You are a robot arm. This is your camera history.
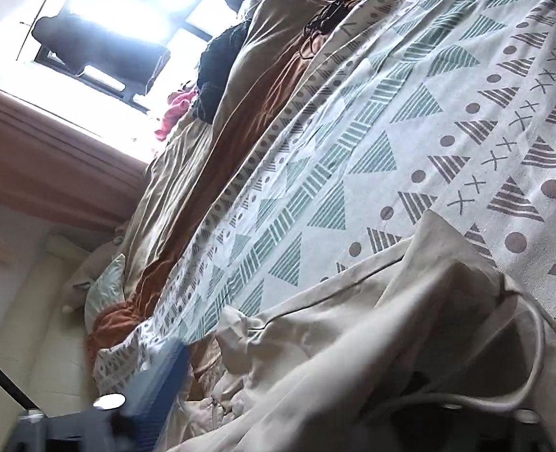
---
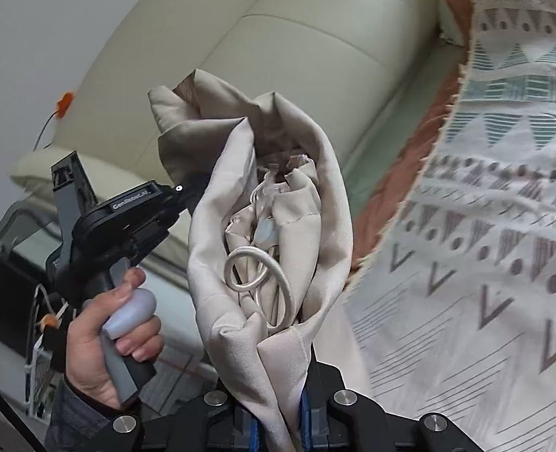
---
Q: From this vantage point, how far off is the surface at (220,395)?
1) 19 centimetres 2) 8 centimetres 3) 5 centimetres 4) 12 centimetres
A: 2) 8 centimetres
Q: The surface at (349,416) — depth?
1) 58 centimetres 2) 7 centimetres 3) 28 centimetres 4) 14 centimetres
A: 2) 7 centimetres
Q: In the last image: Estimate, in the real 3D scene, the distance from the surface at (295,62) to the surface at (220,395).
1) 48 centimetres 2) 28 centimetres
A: 1) 48 centimetres
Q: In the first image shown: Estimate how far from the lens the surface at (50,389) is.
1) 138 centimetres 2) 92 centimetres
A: 2) 92 centimetres
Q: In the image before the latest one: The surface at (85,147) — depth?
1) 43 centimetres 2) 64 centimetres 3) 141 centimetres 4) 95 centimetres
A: 3) 141 centimetres
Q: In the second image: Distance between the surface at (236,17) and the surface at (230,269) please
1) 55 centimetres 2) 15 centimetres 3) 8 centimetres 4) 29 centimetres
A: 1) 55 centimetres
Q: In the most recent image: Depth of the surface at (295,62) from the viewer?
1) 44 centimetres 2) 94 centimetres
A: 1) 44 centimetres
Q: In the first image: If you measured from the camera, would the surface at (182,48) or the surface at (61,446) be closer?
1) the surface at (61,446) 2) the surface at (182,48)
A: 1) the surface at (61,446)
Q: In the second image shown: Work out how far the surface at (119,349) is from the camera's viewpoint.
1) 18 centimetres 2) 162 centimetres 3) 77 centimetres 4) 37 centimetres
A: 1) 18 centimetres
